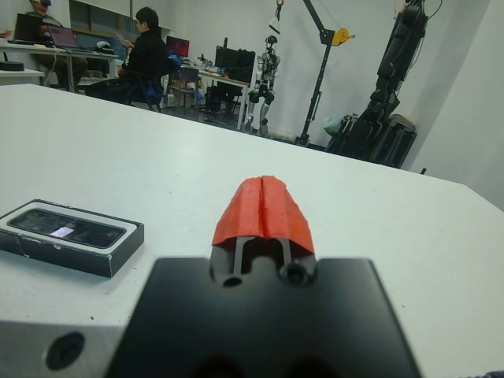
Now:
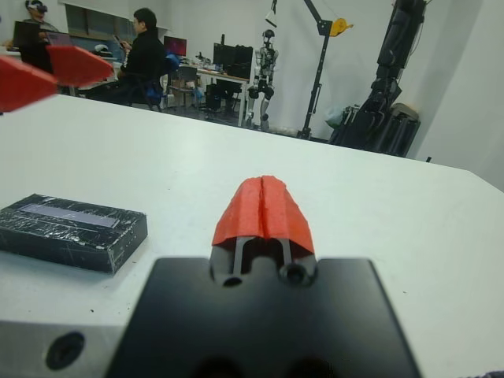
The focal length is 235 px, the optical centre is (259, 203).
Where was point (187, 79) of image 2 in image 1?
[188, 80]
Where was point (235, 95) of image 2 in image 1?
[235, 98]
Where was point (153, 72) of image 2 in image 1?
[155, 72]
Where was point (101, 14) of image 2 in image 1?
[104, 11]
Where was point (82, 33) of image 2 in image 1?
[84, 29]
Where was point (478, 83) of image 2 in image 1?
[474, 98]
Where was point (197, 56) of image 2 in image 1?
[199, 58]
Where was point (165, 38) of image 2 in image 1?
[168, 38]
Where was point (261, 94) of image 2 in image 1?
[261, 98]
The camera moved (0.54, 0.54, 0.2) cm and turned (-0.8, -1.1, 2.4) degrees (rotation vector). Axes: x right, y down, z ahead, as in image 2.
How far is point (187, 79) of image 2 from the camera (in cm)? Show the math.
Same point in image 1: (188, 80)
Lens distortion: small
Without the rotation = (188, 80) rotated by (0.8, 1.1, -2.4) degrees = (187, 80)
Disparity in y = 80 - 79 = 1 px, too small to triangulate
Depth ≈ 297.3 cm
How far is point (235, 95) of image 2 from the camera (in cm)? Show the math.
Same point in image 1: (235, 98)
Lens distortion: small
Without the rotation = (235, 98) rotated by (0.8, 1.1, -2.4) degrees = (235, 95)
Disparity in x = 235 - 235 = 0 px, too small to triangulate
Depth ≈ 320.3 cm
